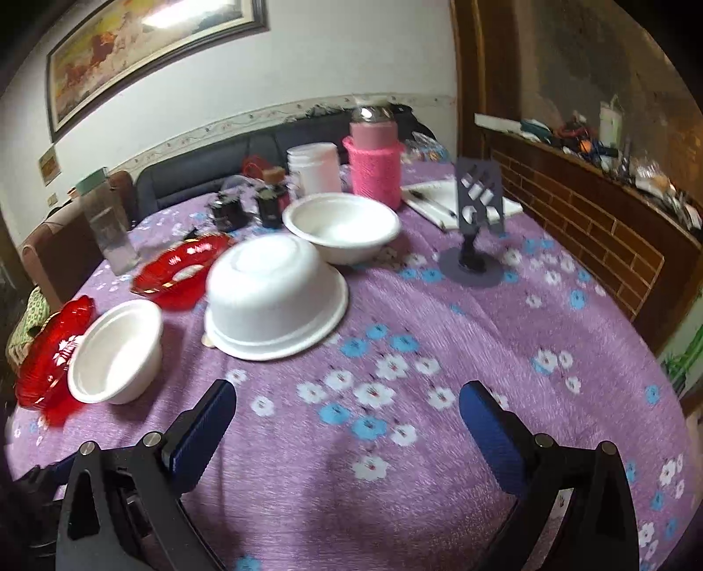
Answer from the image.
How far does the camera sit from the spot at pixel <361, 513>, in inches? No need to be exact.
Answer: About 5in
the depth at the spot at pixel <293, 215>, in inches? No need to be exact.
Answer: About 12in
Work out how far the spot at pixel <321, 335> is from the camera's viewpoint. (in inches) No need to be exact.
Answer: About 9in
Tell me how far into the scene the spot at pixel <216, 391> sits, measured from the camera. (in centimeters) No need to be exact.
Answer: About 9cm
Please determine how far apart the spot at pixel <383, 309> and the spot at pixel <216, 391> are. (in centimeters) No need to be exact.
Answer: About 19cm
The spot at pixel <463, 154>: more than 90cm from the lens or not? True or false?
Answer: True
